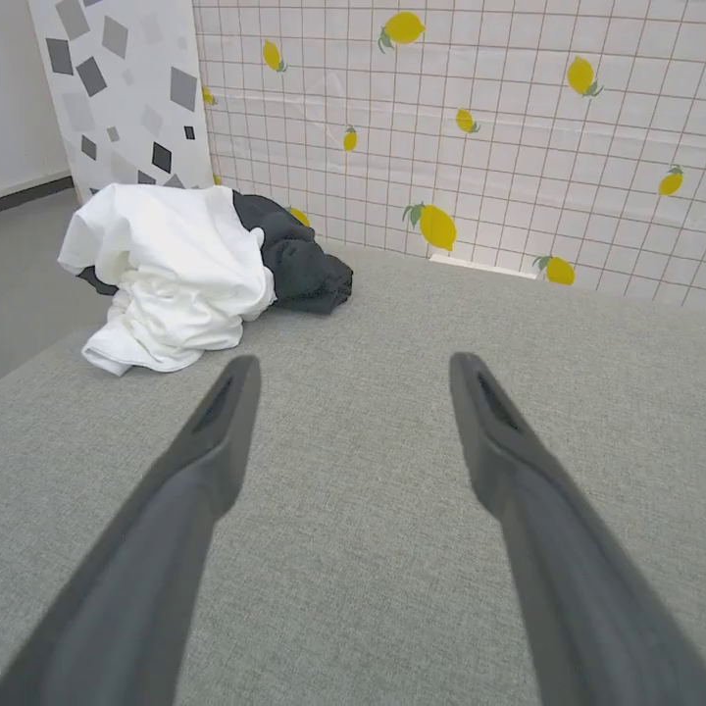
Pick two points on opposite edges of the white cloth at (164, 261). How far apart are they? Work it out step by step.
Actual size ≈ 12.9 cm
Endpoints: (145, 185), (190, 363)
Apparent size = √((190 − 145)² + (363 − 185)²) = 184 px
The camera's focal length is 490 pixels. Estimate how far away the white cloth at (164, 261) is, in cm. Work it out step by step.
Depth = focal length × actual size ÷ apparent size = 490 × 12.9 ÷ 184 = 34.4 cm
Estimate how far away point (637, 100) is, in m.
0.73
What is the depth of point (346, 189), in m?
1.02
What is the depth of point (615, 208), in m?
0.82
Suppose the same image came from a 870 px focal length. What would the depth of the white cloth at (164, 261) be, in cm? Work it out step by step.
Depth = focal length × actual size ÷ apparent size = 870 × 12.9 ÷ 184 = 61.0 cm
